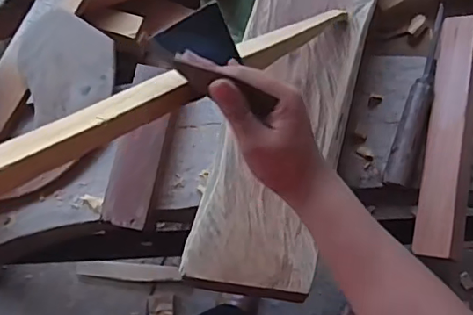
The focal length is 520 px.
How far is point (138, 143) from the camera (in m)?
0.57
